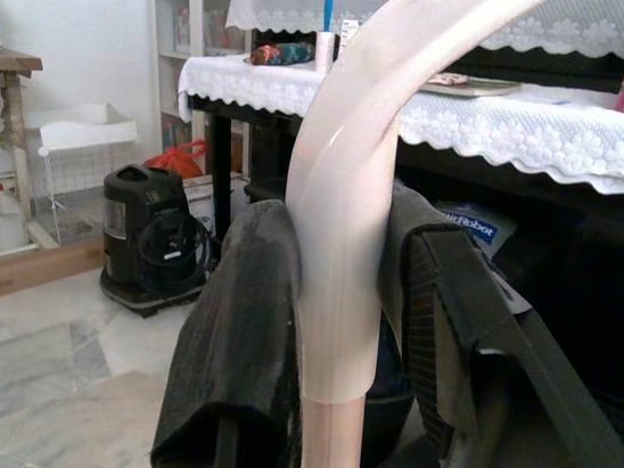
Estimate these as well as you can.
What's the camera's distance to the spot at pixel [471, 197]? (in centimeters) I'd say 101.9cm.
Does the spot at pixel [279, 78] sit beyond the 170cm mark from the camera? no
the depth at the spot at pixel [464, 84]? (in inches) I'd say 36.3in.
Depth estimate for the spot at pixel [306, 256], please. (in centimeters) About 8.7cm from the camera.
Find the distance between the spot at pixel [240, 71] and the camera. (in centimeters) It's roughly 124.1cm from the lens.
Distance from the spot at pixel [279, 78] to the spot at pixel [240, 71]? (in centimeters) About 14.7cm.
